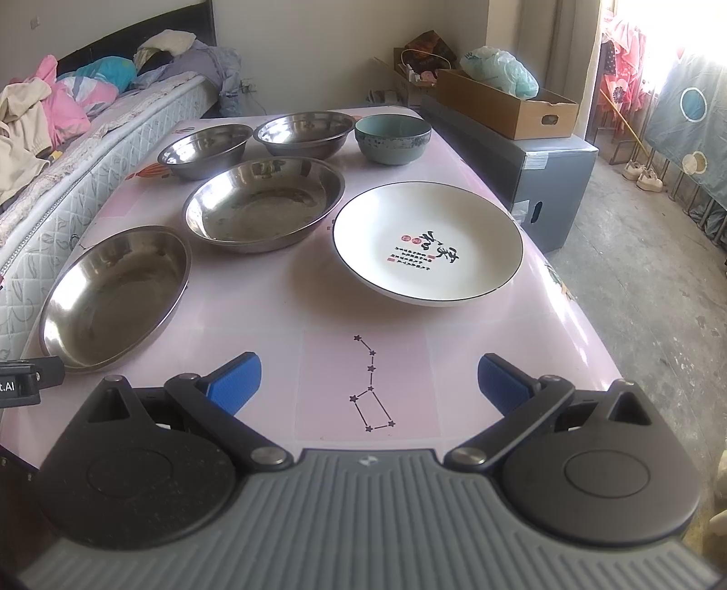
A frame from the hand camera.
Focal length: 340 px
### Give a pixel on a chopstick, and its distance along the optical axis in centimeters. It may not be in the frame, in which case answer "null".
null

### Judging by depth only, is point x=502, y=107 nearer to the viewer than the pink table at x=281, y=312? It may not be in the frame, in which case answer "null".
No

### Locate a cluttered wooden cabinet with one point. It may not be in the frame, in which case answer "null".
null

